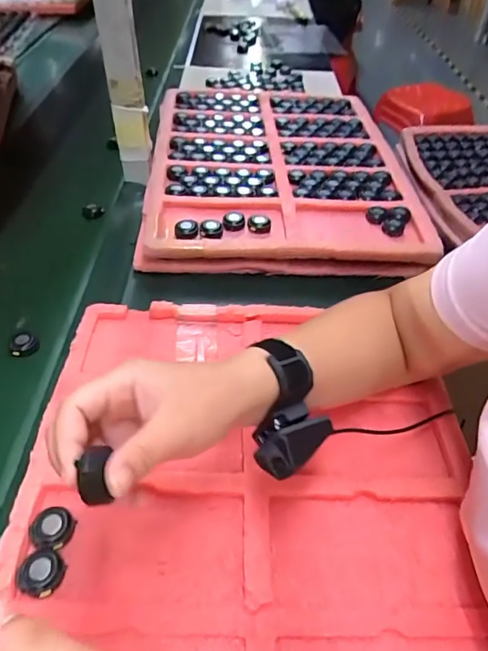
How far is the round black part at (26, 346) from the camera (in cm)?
49.8
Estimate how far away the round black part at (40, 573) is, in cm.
32.4
